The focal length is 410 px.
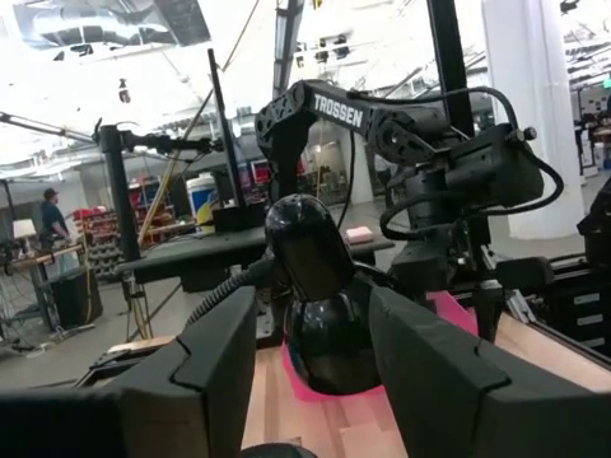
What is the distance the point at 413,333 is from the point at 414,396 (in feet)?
0.040

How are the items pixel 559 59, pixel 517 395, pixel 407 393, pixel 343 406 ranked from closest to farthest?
pixel 517 395, pixel 407 393, pixel 343 406, pixel 559 59

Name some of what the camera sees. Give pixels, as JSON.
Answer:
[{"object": "black stand", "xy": [318, 305]}]

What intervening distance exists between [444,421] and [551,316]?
0.947m

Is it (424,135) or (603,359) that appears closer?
(424,135)

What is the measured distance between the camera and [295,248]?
332 mm

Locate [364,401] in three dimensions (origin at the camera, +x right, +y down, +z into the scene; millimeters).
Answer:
(82, 241, 578)

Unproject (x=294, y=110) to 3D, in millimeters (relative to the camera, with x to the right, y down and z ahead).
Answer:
(-17, -174, 605)

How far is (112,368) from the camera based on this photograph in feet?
2.724

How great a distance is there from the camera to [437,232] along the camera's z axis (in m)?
0.402

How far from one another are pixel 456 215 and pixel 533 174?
7.5cm

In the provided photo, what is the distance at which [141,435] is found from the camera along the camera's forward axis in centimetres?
3.6

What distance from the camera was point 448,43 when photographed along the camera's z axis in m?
0.703

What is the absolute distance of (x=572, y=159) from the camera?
12.052 ft

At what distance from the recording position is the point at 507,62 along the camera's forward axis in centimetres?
360.9

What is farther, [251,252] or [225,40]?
[225,40]

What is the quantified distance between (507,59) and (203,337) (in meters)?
4.188

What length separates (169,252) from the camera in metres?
1.442
